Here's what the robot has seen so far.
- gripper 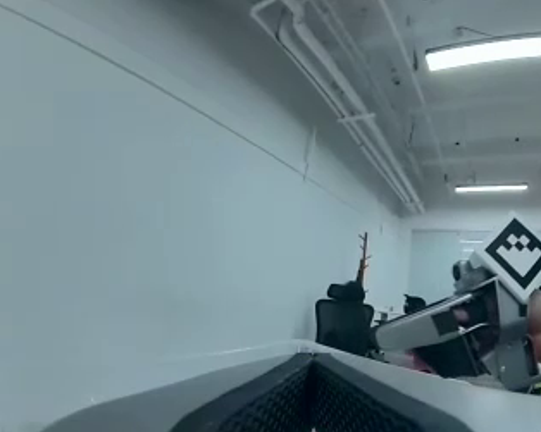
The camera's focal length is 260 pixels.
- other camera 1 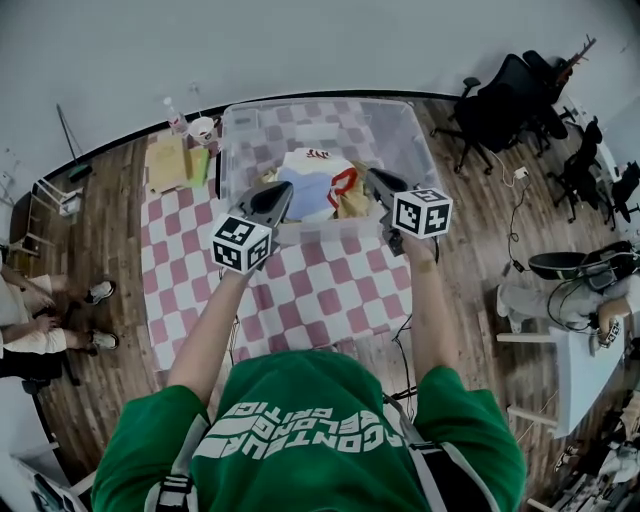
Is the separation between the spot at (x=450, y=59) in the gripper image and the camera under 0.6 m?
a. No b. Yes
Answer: a
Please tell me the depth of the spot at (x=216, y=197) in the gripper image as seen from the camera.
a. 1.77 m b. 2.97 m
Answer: a
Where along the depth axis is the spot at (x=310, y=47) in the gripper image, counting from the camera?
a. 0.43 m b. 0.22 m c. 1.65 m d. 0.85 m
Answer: c
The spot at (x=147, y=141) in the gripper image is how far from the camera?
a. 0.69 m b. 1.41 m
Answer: b
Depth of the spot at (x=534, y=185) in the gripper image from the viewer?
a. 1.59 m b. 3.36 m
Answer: b
